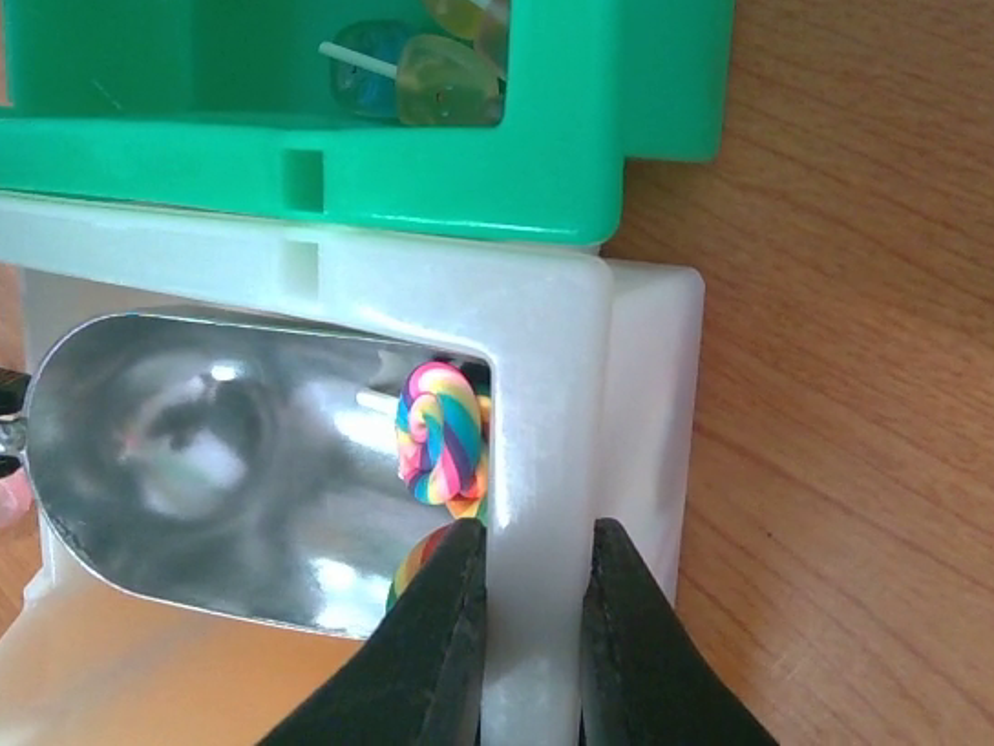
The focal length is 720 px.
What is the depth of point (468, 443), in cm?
10.9
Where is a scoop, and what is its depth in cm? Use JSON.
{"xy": [212, 463], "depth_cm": 14.0}
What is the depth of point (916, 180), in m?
0.118
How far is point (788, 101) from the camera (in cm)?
12.6
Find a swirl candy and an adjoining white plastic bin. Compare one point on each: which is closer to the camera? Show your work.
Swirl candy: at (441, 417), depth ≈ 10.9 cm
Adjoining white plastic bin: at (587, 339), depth ≈ 6.9 cm
Depths: 6.9 < 10.9
Closer to the camera: adjoining white plastic bin
